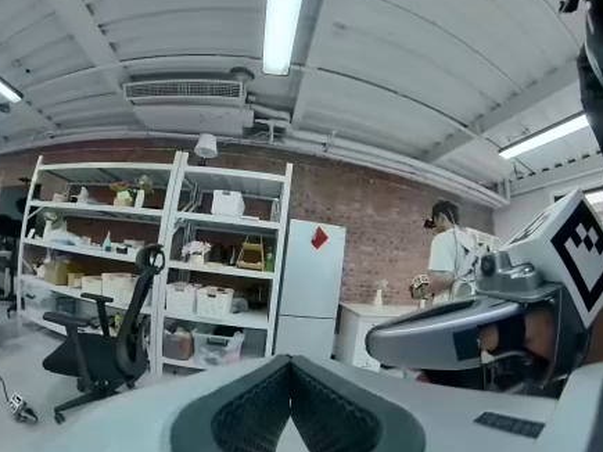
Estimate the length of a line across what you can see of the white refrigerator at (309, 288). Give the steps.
Real span ~ 51.5 cm
Endpoints: (281, 285), (338, 292)
Span in the image = sqrt((338 - 281)**2 + (292 - 285)**2) = 57 px
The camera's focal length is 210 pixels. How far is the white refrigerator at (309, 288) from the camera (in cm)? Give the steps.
Depth = focal length * real span / span in the image = 210 * 51.5 / 57 = 189.7 cm
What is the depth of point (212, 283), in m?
2.247
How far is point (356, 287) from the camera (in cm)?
251.5
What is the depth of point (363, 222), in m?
2.592
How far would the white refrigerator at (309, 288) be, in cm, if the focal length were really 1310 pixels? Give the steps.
Depth = focal length * real span / span in the image = 1310 * 51.5 / 57 = 1183.6 cm
